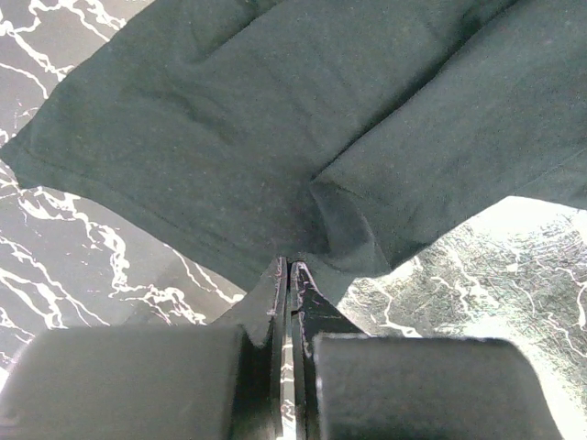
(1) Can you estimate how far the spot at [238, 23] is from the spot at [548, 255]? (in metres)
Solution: 0.278 metres
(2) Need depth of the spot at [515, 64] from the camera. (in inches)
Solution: 7.4 inches
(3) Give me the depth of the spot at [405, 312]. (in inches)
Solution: 11.9 inches
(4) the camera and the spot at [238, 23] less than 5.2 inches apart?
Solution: no
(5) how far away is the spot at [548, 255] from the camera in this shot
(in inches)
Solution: 10.5 inches
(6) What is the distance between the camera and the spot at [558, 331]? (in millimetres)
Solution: 290 millimetres
